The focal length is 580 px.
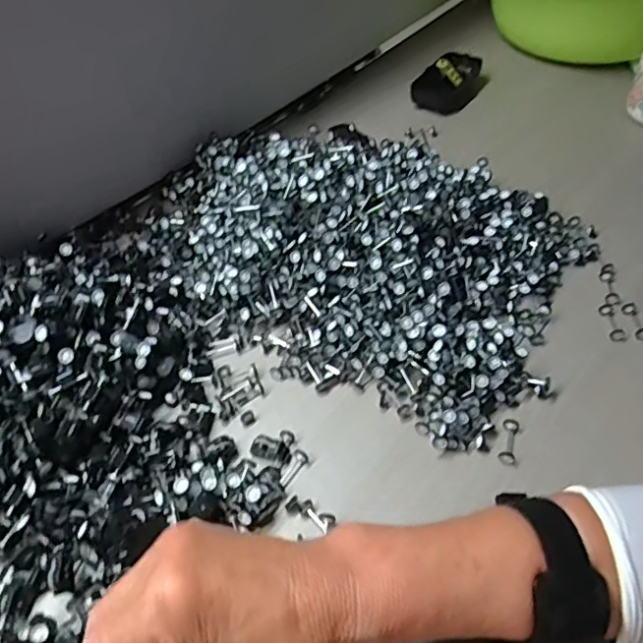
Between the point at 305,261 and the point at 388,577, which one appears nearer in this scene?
the point at 388,577

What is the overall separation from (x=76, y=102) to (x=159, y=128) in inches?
3.37

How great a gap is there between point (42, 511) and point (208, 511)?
10.1cm

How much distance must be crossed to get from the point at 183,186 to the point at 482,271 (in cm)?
29.9

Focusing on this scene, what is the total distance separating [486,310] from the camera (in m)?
0.463

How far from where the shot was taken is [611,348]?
445 mm

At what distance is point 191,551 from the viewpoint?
23.4cm

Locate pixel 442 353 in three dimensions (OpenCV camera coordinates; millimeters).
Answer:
(87, 23, 414)

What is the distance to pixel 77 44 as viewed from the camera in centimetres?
58.9

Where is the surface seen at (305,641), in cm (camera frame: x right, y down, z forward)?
(-0.6, 12.7, 22.8)

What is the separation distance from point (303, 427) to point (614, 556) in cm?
20.9

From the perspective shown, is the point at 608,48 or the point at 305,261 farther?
the point at 608,48

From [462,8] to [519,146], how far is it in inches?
13.94

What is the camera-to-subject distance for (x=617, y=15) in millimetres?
620

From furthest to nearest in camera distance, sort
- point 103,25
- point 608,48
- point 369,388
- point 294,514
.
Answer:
point 608,48, point 103,25, point 369,388, point 294,514

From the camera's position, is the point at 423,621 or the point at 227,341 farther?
the point at 227,341

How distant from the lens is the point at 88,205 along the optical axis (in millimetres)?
617

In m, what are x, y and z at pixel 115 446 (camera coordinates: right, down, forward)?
(-0.134, 0.082, 0.375)

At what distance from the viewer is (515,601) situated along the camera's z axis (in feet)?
0.825

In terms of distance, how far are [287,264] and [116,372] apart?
15.3 cm

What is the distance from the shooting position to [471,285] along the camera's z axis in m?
0.461

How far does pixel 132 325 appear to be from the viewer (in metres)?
0.425

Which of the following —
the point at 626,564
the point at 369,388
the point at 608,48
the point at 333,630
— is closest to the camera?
the point at 333,630
